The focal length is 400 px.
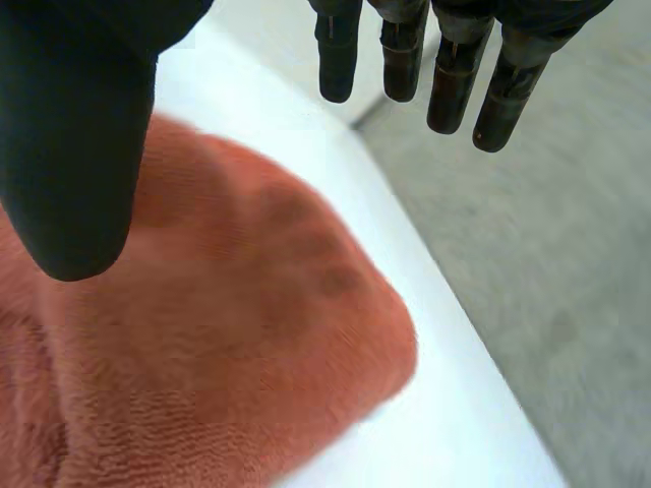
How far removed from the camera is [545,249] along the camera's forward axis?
59.5 centimetres

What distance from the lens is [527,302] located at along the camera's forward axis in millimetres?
592

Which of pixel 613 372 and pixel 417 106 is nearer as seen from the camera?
pixel 613 372

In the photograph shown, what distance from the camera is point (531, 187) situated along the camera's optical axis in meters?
0.632

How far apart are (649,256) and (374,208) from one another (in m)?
0.367

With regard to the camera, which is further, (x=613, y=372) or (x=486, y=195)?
(x=486, y=195)

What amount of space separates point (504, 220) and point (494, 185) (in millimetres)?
65

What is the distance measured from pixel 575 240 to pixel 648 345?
15.8 cm

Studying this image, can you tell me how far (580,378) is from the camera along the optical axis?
524 mm

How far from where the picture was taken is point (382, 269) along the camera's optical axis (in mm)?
495

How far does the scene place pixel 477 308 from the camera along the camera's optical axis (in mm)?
639

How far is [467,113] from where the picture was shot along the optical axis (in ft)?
2.447

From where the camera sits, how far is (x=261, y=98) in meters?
0.592

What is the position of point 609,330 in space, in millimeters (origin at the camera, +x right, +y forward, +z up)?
(374, 516, -118)

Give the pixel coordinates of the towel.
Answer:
(224, 346)

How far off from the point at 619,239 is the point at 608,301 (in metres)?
0.086

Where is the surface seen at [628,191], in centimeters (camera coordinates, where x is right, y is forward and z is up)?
(41.8, 54.2, 6.7)
